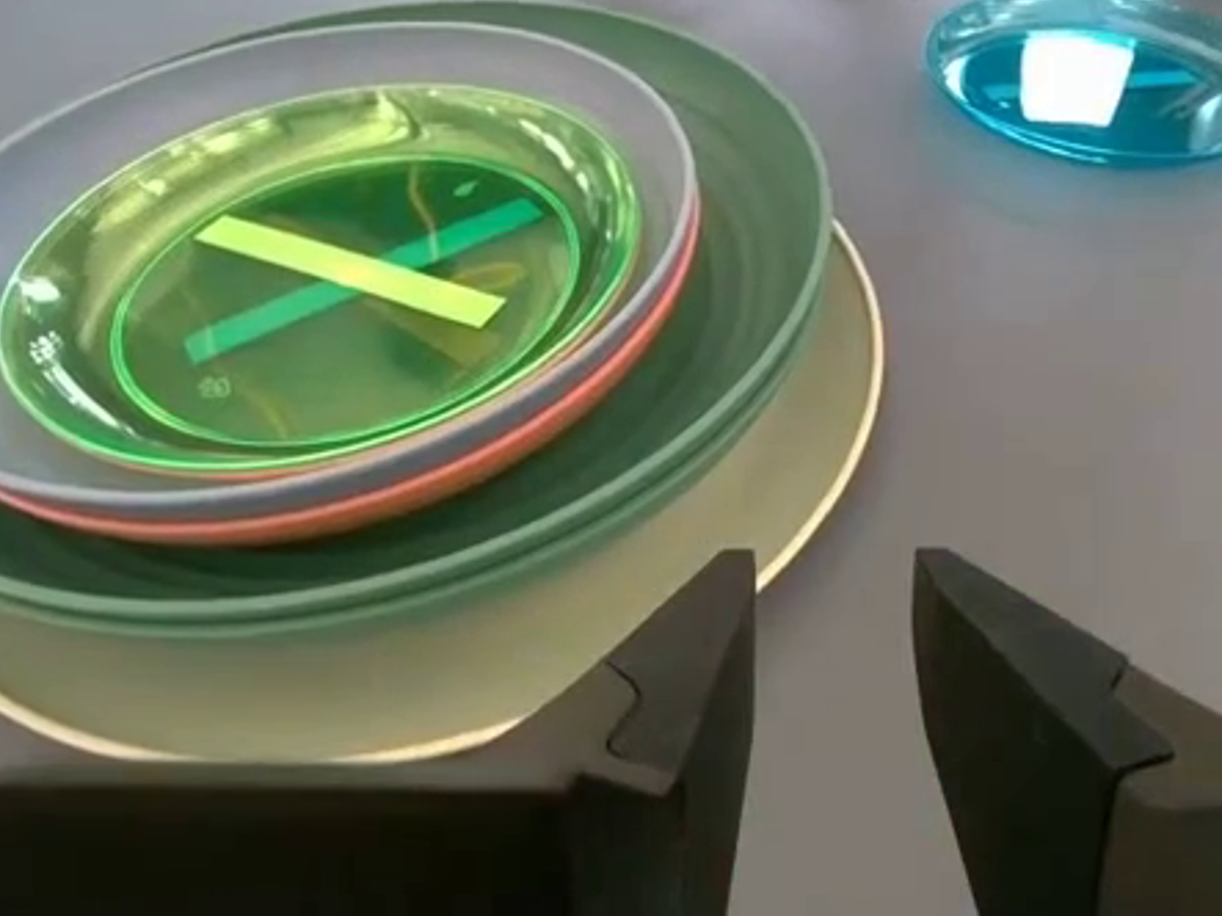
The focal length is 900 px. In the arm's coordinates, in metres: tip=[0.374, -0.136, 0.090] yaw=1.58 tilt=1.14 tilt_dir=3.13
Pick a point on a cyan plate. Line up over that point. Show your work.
Cyan plate: at (1113, 75)
Going straight down, the gripper lands at: (780, 874)
Offset right in the image ≈ 0.155 m
Offset up in the image ≈ 0.331 m
Image right, in the arm's axes = (cos(yaw), sin(yaw)) = (cos(1.58), sin(1.58)) = (-0.009, 1.000)
Image up, in the arm's axes = (-sin(yaw), cos(yaw)) = (-1.000, -0.009)
Move = offset right × image right + offset up × image up = 0.155 × (-0.009, 1.000) + 0.331 × (-1.000, -0.009) = (-0.332, 0.152) m
Target = tip + move = (0.374, -0.136) + (-0.332, 0.152) = (0.042, 0.016) m
Distance to move = √((-0.332)² + 0.152²) = 0.365 m
Lined up before the move (within 0.02 m)? 0.365 ≥ 0.02, so no
